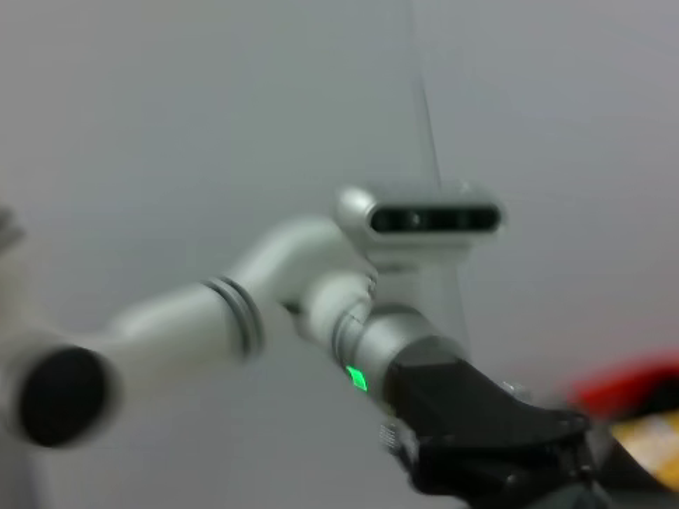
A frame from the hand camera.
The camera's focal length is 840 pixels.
I need the actual distance from point (157, 332) to point (203, 453), not the on-screen one.
A: 17.7 cm
B: 28.6 cm
C: 46.0 cm
B
distance camera point (268, 466)
A: 38.3 cm
B: 77.1 cm
B
what is distance of point (86, 196) to the camera
A: 39.3 cm
B: 75.7 cm
C: 146.1 cm
D: 20.3 cm
B
